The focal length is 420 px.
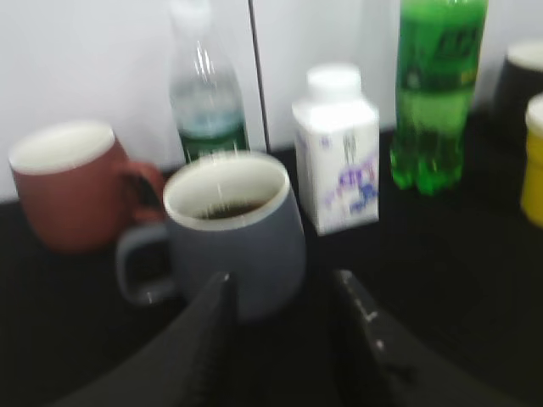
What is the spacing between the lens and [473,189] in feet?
1.169

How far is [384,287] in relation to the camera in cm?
27.3

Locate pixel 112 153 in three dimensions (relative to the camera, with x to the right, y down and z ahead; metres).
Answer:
(-0.121, -0.027, 0.319)

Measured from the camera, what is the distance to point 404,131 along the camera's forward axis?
1.122ft

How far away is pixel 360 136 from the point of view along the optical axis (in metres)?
0.295

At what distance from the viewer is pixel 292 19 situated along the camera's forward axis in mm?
391

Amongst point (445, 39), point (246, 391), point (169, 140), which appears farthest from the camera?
point (169, 140)

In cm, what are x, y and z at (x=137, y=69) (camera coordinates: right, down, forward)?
(-12.2, -10.9, 38.3)

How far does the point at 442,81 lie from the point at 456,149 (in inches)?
2.56

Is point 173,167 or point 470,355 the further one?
point 173,167

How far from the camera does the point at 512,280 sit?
0.883 ft

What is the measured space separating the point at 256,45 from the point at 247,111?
6.5 centimetres

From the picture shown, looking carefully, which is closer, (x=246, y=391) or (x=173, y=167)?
(x=246, y=391)

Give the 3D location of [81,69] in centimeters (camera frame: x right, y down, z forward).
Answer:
(-16.8, -10.7, 37.3)

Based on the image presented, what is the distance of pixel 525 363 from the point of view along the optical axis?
22.1 centimetres

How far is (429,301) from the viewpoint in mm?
261

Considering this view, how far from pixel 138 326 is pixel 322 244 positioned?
14.0cm

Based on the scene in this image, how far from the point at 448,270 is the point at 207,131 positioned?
0.203 m

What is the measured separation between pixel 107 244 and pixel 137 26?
18.9cm

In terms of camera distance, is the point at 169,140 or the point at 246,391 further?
the point at 169,140

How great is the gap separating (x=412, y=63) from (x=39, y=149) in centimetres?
29.9

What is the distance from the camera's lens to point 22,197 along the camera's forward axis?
312 millimetres

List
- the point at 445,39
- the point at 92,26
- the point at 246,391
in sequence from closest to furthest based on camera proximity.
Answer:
the point at 246,391 → the point at 445,39 → the point at 92,26
